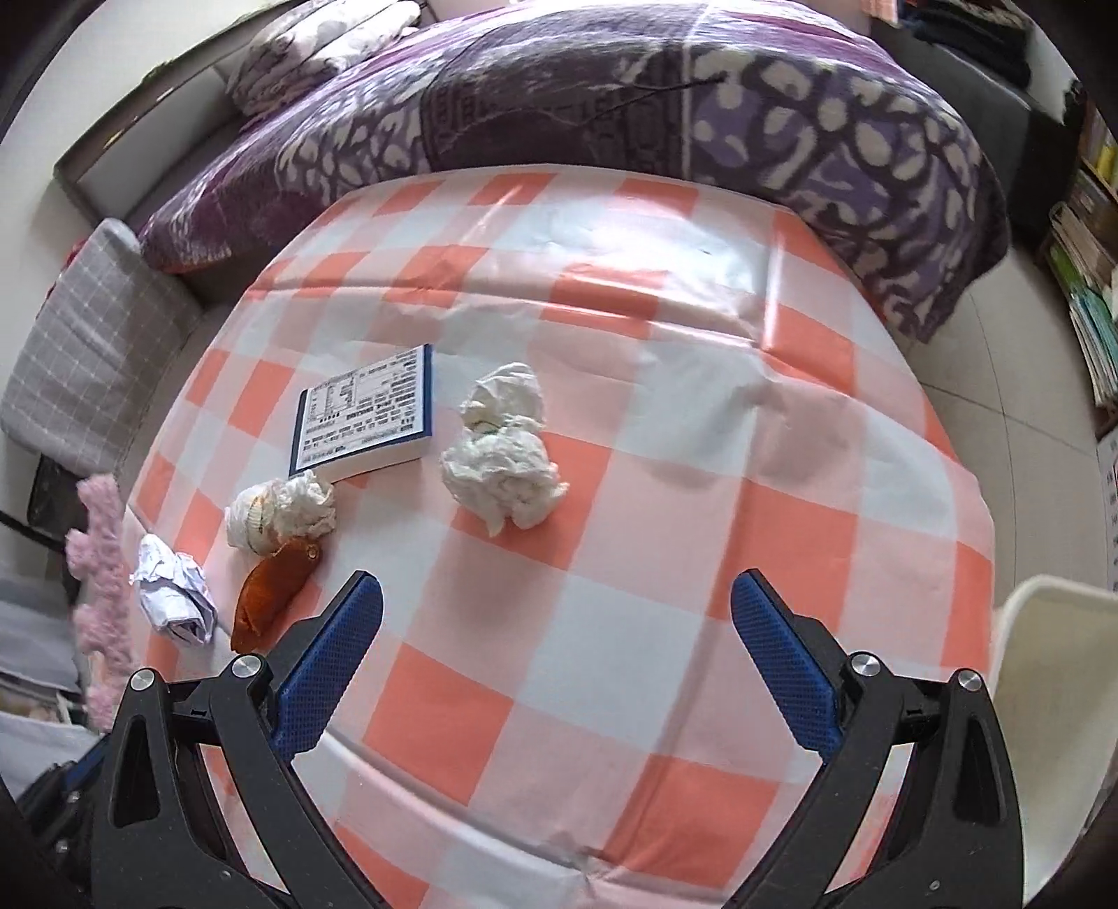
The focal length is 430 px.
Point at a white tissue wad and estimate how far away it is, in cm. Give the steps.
Location: (498, 471)
Opposite edges: (476, 382), (518, 526)
Span in the image = √((518 − 476)² + (526 − 382)²) = 150 px
Physical span ≈ 6.0 cm
Distance from the camera = focal length × physical span / span in the image = 430 × 6.0 / 150 = 17.2 cm
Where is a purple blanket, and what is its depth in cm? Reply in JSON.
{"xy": [603, 93], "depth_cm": 26.4}
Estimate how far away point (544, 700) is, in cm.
14.8
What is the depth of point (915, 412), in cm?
17.7
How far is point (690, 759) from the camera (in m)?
0.13
